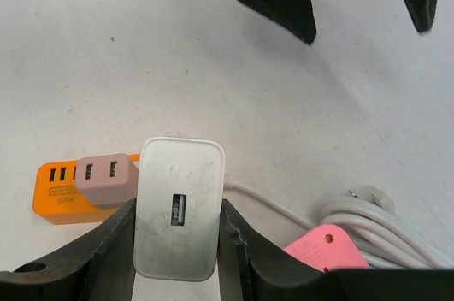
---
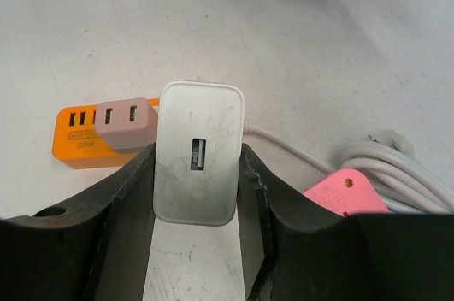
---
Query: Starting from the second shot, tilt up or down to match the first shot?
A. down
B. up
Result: B.
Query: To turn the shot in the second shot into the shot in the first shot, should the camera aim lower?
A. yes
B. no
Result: B.
